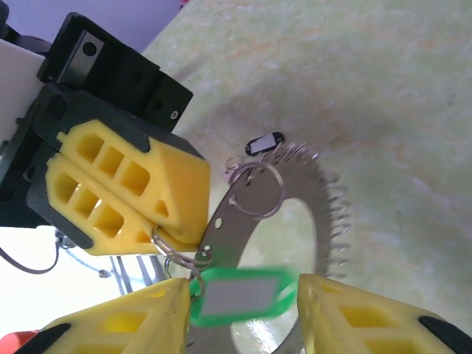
TCP vertical move in camera frame for the green key @ (238,295)	down
gripper approach offset of the green key @ (238,295) (millimeters)	10
